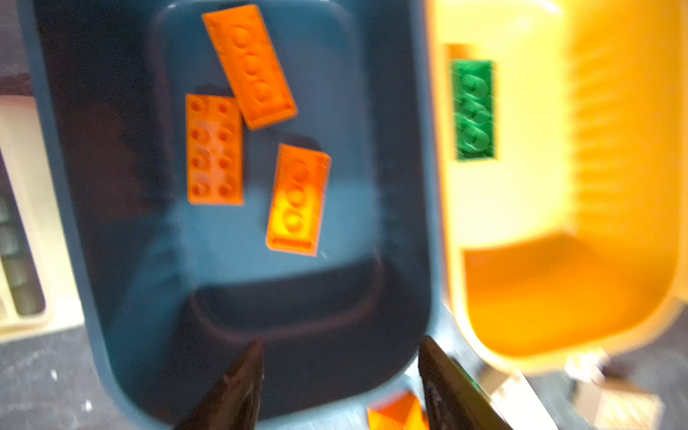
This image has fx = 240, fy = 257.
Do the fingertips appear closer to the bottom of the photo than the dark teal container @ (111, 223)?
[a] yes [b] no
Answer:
a
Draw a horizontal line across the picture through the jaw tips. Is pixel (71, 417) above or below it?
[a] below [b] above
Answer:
a
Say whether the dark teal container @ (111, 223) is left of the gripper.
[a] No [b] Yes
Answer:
b
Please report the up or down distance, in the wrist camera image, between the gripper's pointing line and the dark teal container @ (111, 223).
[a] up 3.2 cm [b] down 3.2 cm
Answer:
a
